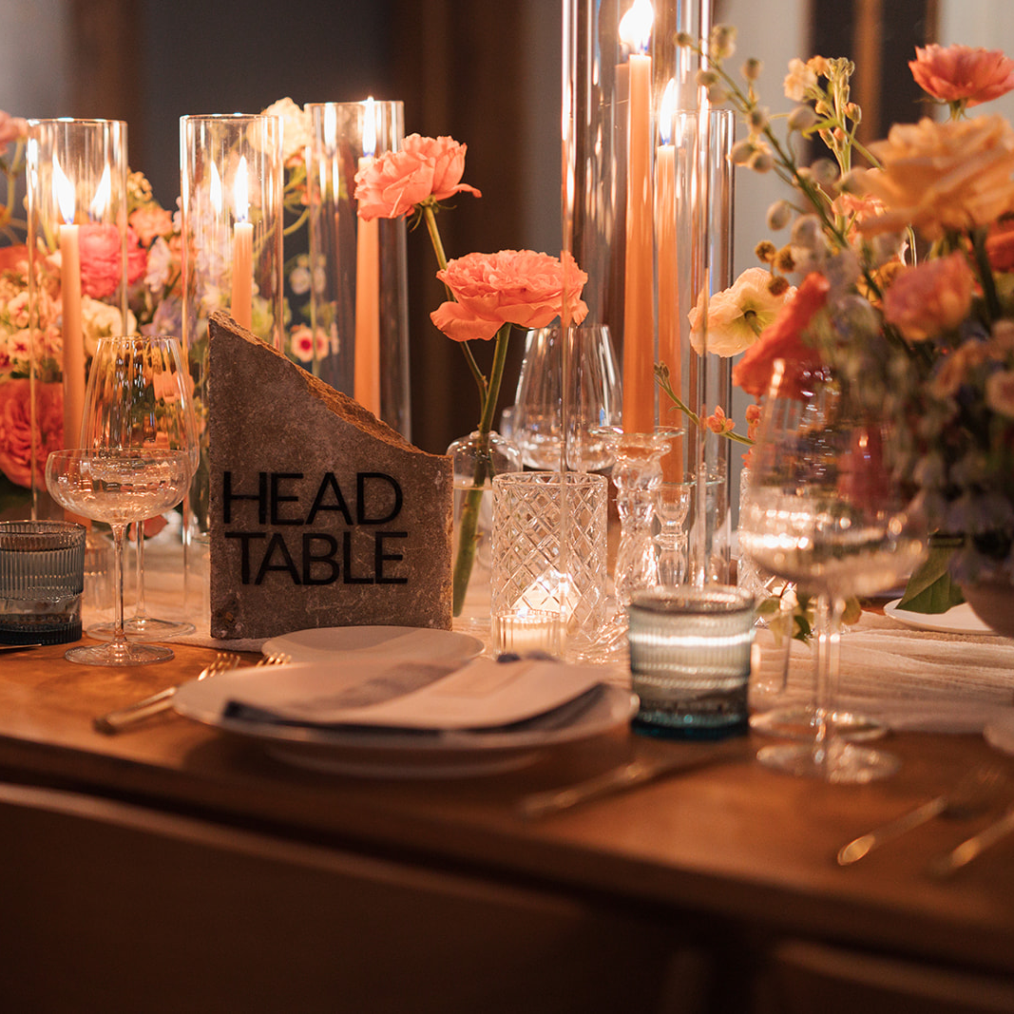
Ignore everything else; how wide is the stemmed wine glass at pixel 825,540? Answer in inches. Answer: 4.1 in
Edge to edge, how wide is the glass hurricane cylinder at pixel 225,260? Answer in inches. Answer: 3.0 in
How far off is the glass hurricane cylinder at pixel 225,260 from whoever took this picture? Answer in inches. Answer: 64.6 in
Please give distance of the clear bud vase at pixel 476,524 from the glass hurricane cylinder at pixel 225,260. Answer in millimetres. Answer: 290 mm
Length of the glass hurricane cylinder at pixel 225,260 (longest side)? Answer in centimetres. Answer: 37.2 cm
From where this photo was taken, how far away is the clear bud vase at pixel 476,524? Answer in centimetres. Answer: 157.0 cm
